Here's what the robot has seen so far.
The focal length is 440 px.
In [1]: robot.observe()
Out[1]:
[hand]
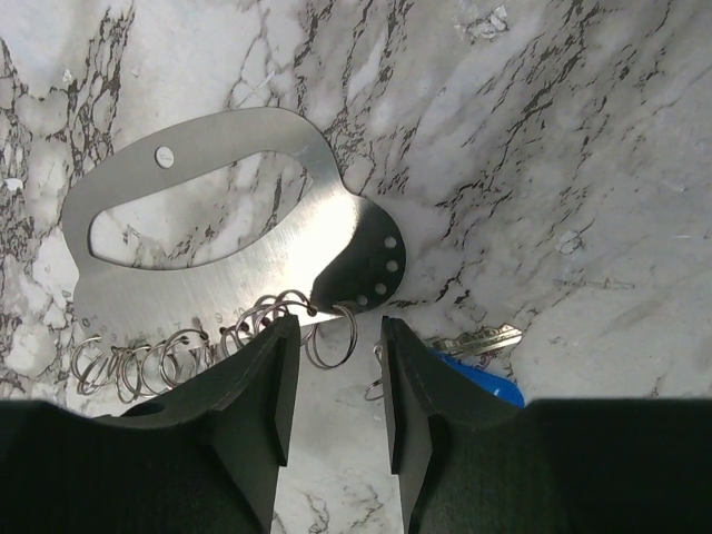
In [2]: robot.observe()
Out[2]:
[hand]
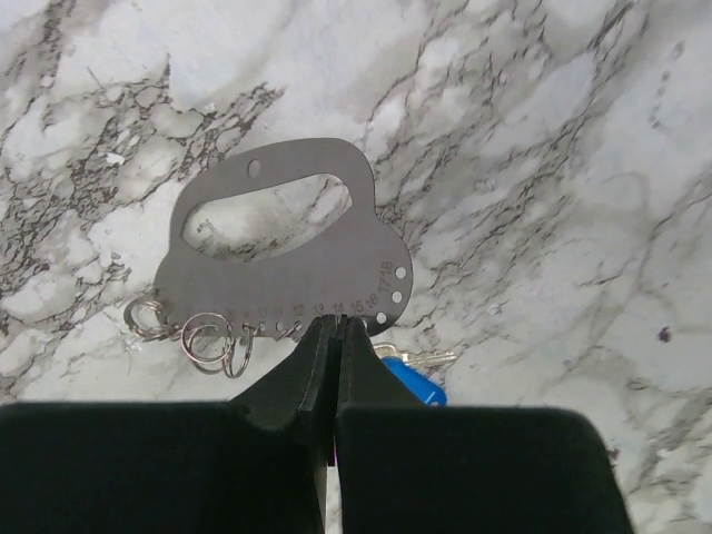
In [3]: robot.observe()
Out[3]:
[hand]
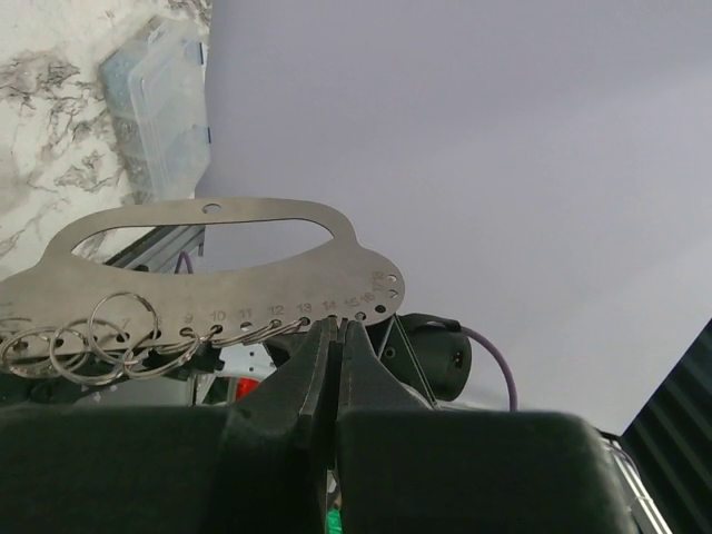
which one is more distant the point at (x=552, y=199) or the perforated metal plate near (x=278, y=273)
point at (x=552, y=199)
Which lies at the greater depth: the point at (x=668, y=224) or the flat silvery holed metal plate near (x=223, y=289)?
point at (x=668, y=224)
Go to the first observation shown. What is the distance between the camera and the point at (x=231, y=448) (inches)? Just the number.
2.9
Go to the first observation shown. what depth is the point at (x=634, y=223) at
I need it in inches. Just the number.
5.2
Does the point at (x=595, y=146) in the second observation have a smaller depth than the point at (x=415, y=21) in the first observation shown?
Nope.
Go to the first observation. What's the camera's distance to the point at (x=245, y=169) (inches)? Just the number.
6.1
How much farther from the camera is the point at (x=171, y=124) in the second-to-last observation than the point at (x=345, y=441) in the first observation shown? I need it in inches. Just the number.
1.3
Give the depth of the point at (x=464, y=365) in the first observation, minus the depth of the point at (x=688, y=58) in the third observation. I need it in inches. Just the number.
-16.6
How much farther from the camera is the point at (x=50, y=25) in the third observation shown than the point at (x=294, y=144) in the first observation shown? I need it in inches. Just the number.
7.5
